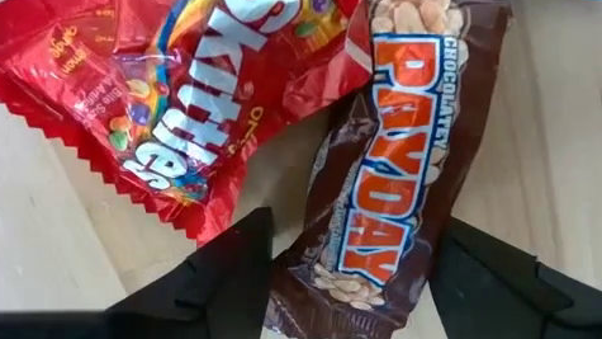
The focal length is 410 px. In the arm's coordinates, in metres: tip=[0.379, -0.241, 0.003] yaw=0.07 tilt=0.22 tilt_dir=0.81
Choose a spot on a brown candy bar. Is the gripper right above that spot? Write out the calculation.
Brown candy bar: pixel (390, 164)
Where the gripper would land: (349, 226)
Error right in the picture ≈ 0.002 m
Error up in the picture ≈ 0.023 m
Picture right, in the arm's axes = (cos(yaw), sin(yaw)) = (cos(0.07), sin(0.07)) = (0.998, 0.070)
Picture up, in the arm's axes = (-sin(yaw), cos(yaw)) = (-0.070, 0.998)
Move = error right × picture right + error up × picture up = 0.002 × (0.998, 0.070) + 0.023 × (-0.070, 0.998) = (0.000, 0.023) m
Target = tip + move = (0.379, -0.241) + (0.000, 0.023) = (0.379, -0.218) m
Length of the move = √(0.000² + 0.023²) = 0.023 m
Lined up (within 0.02 m)? 0.023 ≥ 0.02, so no
